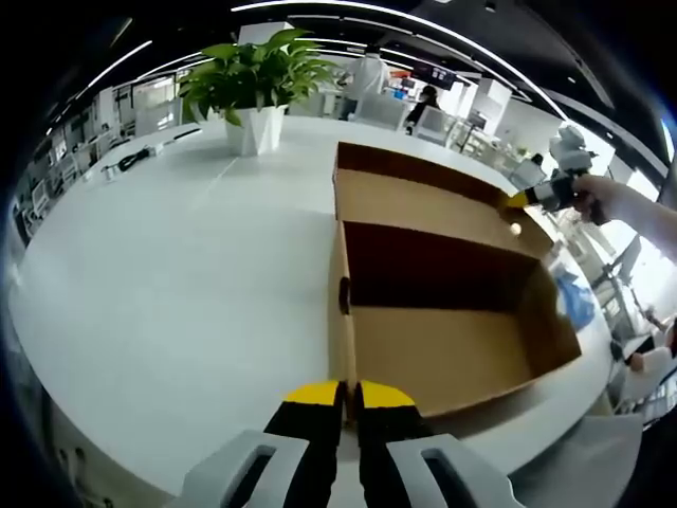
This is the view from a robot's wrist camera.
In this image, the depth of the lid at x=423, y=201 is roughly 0.263 m.
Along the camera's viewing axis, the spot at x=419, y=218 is 0.232 m out.
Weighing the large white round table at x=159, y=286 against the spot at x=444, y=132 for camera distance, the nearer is the large white round table at x=159, y=286.
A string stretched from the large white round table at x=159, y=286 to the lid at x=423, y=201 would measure 0.353 m.
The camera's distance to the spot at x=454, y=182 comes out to 0.311 m.
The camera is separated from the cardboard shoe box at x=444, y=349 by 0.213 m.
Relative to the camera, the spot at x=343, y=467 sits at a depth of 0.140 m.
